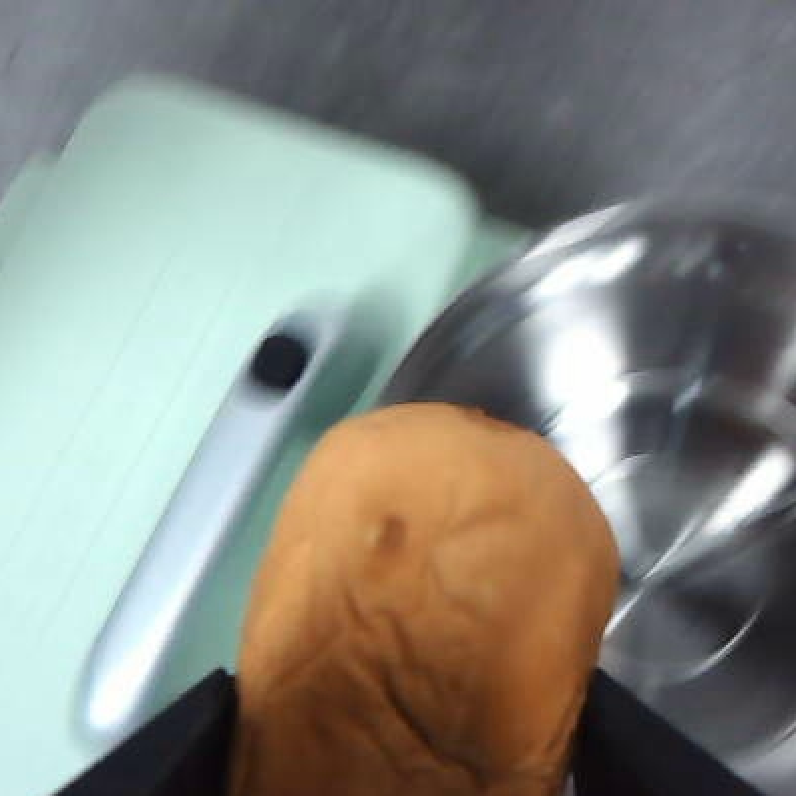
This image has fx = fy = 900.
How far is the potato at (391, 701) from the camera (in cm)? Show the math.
Real span ≈ 4.0 cm
Edges: (238, 663), (570, 746)
Apparent span = √((570 − 238)² + (746 − 663)²) = 342 px
Distance from the camera = focal length × real span ÷ apparent span = 900 × 4.0 ÷ 342 = 10.5 cm
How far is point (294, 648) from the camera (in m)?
0.10
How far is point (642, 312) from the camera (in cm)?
22.7
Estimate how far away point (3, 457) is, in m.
0.30
